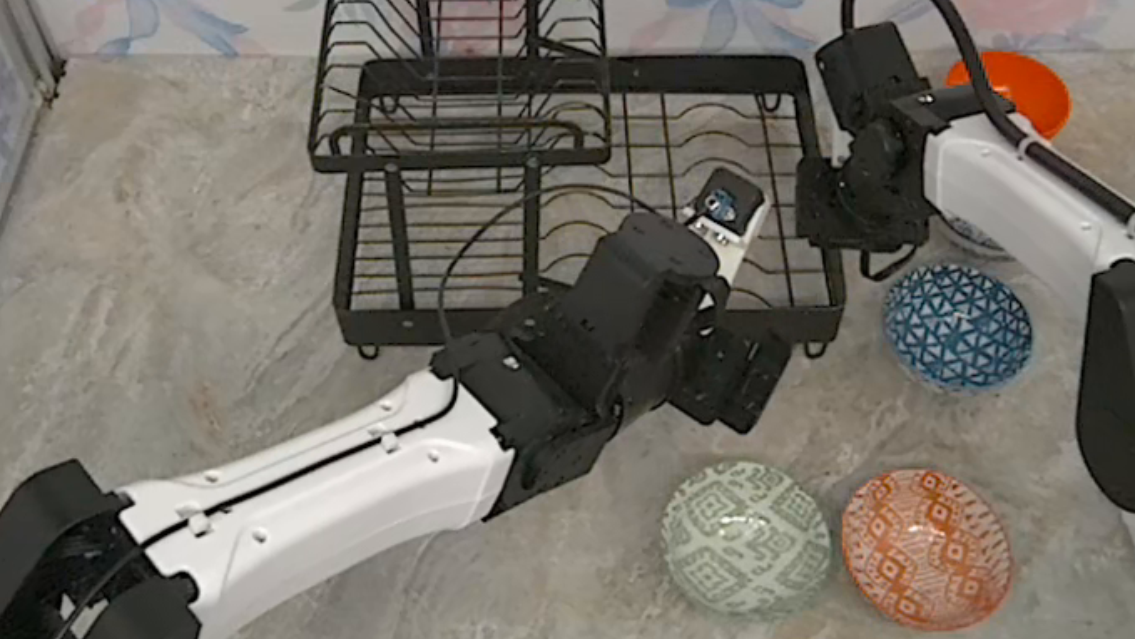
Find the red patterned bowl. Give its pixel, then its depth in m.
(926, 552), 0.904 m
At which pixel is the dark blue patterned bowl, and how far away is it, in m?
(955, 328), 1.022 m
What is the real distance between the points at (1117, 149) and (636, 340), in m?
0.71
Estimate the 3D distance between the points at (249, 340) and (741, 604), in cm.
44.9
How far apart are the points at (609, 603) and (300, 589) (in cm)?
42.5
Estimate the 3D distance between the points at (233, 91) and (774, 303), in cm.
55.8
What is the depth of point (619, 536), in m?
0.93
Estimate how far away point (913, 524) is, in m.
0.91
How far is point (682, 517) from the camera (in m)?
0.90
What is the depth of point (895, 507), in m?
0.91
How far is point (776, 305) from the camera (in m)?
1.03
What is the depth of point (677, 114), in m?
1.16
